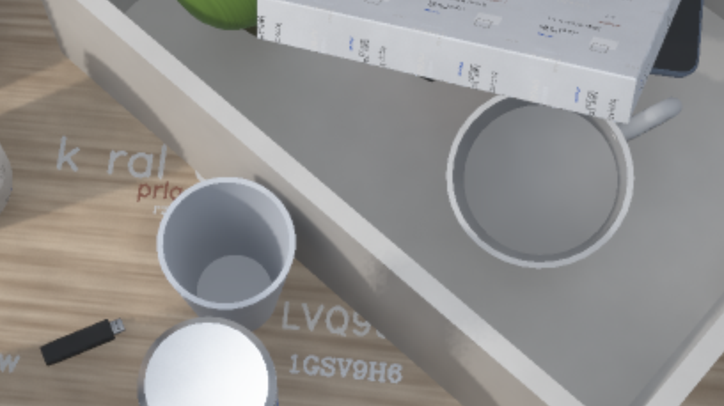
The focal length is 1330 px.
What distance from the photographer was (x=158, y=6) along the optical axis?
81.9 centimetres

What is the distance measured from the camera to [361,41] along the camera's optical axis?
64.1 cm

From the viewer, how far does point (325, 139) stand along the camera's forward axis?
794 millimetres

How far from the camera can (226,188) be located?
2.260 feet

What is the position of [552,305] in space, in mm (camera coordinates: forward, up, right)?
(765, -58, 107)

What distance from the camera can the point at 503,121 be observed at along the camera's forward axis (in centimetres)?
76.9

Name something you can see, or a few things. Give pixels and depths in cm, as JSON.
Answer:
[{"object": "mug", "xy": [543, 178], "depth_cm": 76.6}]

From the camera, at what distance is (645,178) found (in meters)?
0.794

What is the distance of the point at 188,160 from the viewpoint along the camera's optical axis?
30.67 inches

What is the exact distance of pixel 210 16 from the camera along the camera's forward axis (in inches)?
28.09
